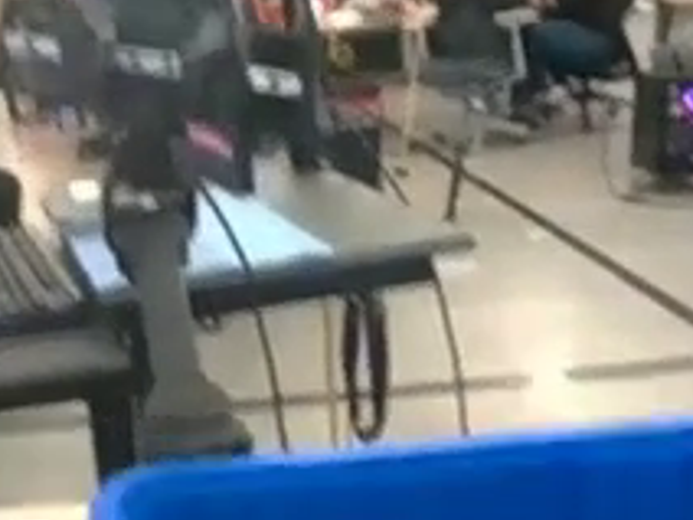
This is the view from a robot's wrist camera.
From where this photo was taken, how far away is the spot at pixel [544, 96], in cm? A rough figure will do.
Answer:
The estimated depth of the spot at pixel [544, 96] from the camera is 609cm.
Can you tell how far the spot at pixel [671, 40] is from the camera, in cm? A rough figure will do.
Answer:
The spot at pixel [671, 40] appears at a camera distance of 553cm.
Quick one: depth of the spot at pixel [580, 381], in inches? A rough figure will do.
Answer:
Relative to the camera, the spot at pixel [580, 381] sits at a depth of 131in.
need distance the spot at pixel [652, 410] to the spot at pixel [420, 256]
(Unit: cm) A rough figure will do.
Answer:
A straight line from the spot at pixel [652, 410] to the spot at pixel [420, 256] would be 202cm long.
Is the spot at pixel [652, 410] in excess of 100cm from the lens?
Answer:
yes
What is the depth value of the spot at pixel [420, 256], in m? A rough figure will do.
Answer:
In camera coordinates, the spot at pixel [420, 256] has a depth of 1.30m.
